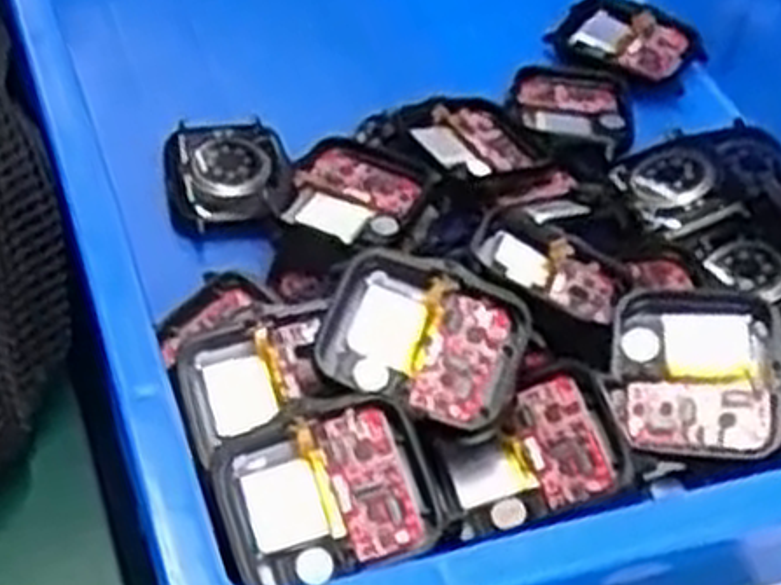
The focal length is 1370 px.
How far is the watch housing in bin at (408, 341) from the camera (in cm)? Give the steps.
Endpoints: (331, 297), (518, 378)
Physical size: about 4.5 cm
Apparent size = sqrt((518 - 331)^2 + (378 - 297)^2) = 204 px
Distance from the camera = focal length * physical size / apparent size = 1370 * 4.5 / 204 = 30.2 cm
